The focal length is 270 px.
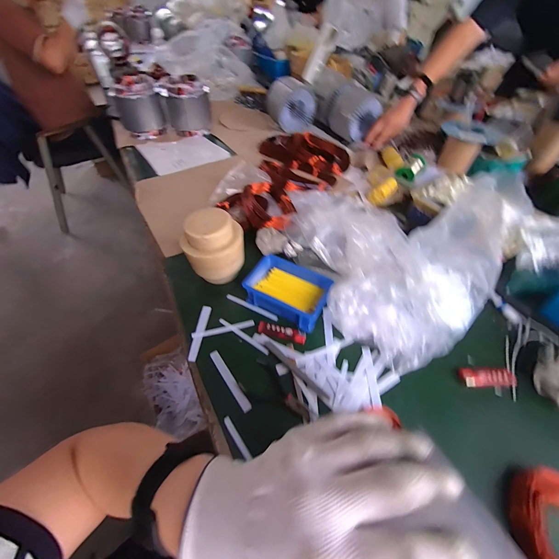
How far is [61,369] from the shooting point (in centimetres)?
137.0

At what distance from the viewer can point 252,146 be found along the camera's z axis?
1086 mm

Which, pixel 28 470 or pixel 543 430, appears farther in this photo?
pixel 543 430

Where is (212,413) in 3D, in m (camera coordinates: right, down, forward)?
(-0.100, 0.199, 0.399)

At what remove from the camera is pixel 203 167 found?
0.848 metres

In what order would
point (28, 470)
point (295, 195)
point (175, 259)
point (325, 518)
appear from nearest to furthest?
point (325, 518)
point (28, 470)
point (175, 259)
point (295, 195)

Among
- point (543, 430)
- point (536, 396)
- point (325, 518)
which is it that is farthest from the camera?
point (536, 396)

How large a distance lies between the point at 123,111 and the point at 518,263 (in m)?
1.319

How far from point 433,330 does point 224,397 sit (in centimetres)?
35.7

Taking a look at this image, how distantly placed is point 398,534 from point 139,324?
1586 mm

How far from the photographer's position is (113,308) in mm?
1447

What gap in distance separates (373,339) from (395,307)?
7.5 centimetres

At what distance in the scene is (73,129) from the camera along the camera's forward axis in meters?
1.534

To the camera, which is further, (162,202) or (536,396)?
(162,202)

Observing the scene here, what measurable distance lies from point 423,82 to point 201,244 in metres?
0.928

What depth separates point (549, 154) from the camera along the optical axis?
0.812 metres

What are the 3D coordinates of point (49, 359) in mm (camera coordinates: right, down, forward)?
(-1157, 404, 1357)

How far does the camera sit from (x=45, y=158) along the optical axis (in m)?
1.552

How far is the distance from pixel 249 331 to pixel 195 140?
0.860 metres

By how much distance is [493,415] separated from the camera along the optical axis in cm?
39.8

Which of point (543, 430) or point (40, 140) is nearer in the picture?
point (543, 430)

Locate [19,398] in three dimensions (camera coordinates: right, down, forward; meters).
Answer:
(-1.238, 0.568, 1.282)

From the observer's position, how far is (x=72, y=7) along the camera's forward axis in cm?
131.6
